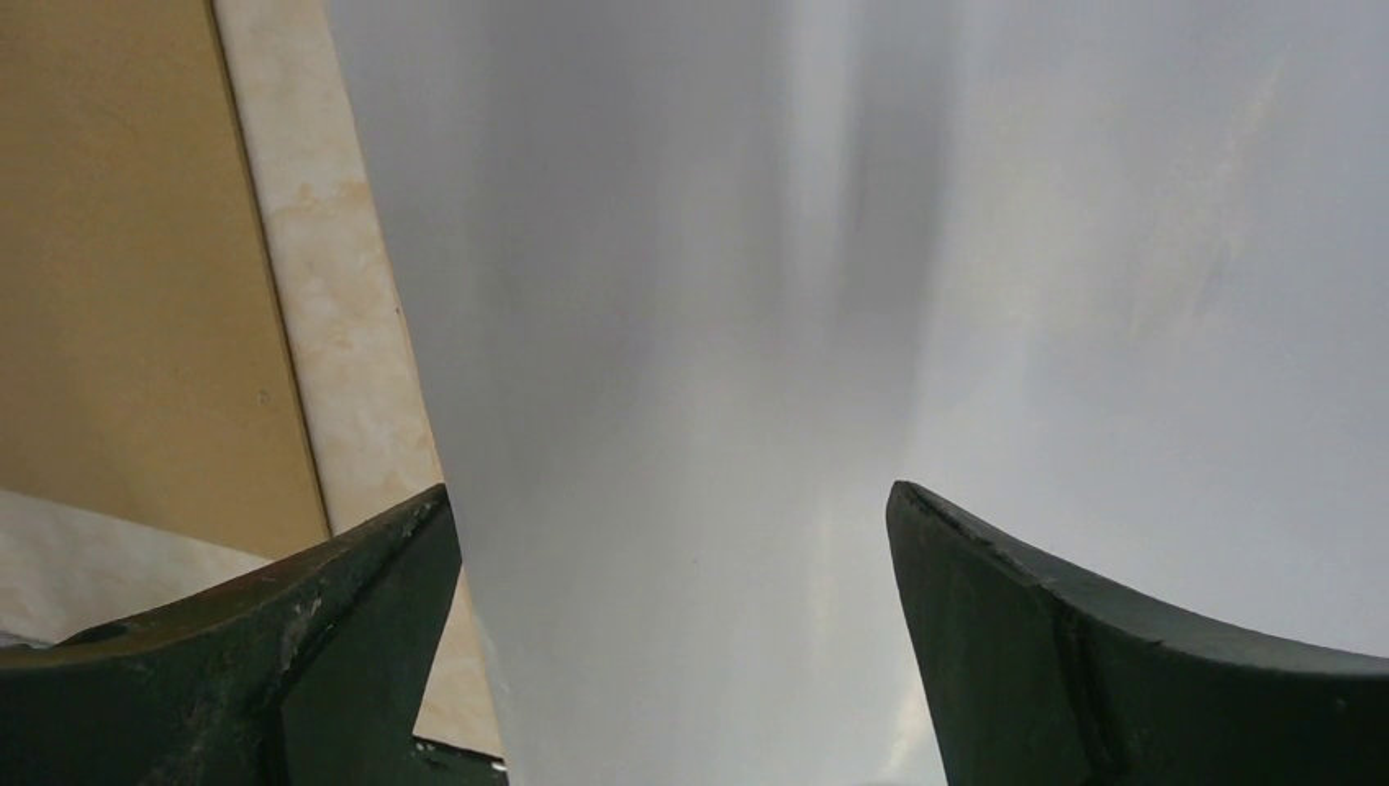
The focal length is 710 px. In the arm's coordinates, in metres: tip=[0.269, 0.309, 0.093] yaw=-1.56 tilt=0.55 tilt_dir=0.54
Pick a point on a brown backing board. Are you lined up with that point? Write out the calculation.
Brown backing board: pixel (151, 418)
Where the gripper would land: (753, 371)
Gap right in the image ≈ -0.262 m
Gap up in the image ≈ -0.051 m
Image right, in the arm's axes = (cos(yaw), sin(yaw)) = (cos(-1.56), sin(-1.56)) = (0.011, -1.000)
Image up, in the arm's axes = (-sin(yaw), cos(yaw)) = (1.000, 0.011)
Move = gap right × image right + gap up × image up = -0.262 × (0.011, -1.000) + (-0.051) × (1.000, 0.011) = (-0.054, 0.261) m
Goal = tip + move = (0.269, 0.309) + (-0.054, 0.261) = (0.215, 0.570) m
Length of the move = √((-0.054)² + 0.261²) = 0.267 m
Lined up (within 0.02 m)? 0.267 ≥ 0.02, so no
